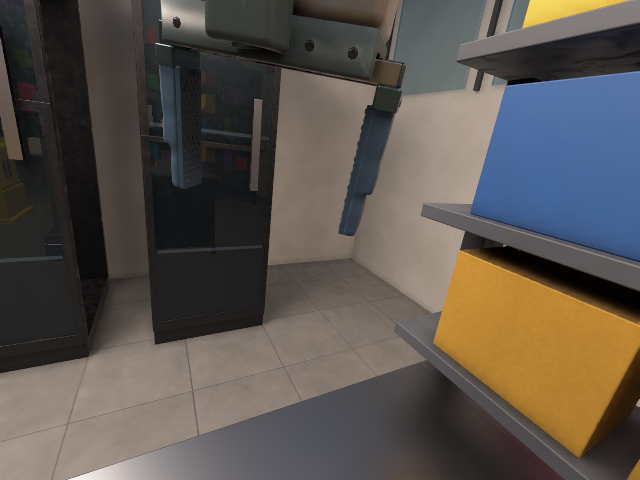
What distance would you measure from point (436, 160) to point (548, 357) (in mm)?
2137

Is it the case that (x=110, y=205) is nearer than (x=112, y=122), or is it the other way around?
(x=112, y=122)

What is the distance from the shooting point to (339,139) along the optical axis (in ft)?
8.938

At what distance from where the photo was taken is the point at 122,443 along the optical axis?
110.5cm

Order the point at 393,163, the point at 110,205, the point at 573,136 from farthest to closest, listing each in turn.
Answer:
the point at 393,163
the point at 110,205
the point at 573,136

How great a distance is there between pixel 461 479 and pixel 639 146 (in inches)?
15.81

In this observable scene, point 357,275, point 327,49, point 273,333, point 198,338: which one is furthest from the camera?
point 357,275

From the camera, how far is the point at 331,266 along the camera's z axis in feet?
9.752

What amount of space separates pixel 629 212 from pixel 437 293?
215.2 cm

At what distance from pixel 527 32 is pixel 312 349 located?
1696 millimetres

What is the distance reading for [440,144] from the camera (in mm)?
2176

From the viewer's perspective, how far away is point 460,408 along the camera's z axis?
1.532 ft

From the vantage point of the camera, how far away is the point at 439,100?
7.112ft

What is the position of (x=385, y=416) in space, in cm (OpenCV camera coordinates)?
(9.7, 26.2, 43.6)

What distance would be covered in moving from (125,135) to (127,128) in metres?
0.049

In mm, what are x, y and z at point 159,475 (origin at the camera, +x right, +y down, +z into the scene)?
(-179, 262, 327)

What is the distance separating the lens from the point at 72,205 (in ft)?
6.044

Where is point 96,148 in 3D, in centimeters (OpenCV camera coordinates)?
(-147.2, -60.3, 193.4)

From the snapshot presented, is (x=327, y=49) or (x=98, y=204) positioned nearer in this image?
(x=327, y=49)

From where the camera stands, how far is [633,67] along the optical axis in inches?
12.45

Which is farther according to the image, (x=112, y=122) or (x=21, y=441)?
(x=112, y=122)

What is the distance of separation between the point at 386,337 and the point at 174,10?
201.3 centimetres

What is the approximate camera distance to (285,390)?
1429 millimetres
